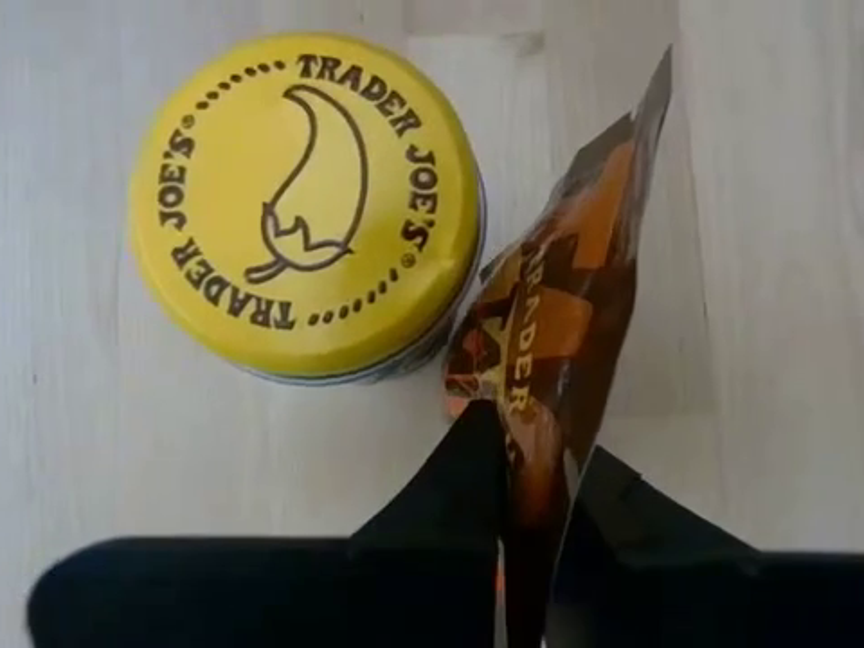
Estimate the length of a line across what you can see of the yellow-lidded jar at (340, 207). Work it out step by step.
Real span ~ 4.7 cm
Edges: (130, 207), (479, 207)
Apparent span = 479 - 130 = 349 px
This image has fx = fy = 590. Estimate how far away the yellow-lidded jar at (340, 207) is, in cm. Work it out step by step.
Depth = focal length * real span / apparent span = 590 * 4.7 / 349 = 7.9 cm
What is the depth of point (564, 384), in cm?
7.4
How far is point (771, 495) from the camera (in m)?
0.179
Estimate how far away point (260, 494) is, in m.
0.176
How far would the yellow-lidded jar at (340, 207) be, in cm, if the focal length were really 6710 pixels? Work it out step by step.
Depth = focal length * real span / apparent span = 6710 * 4.7 / 349 = 90.4 cm
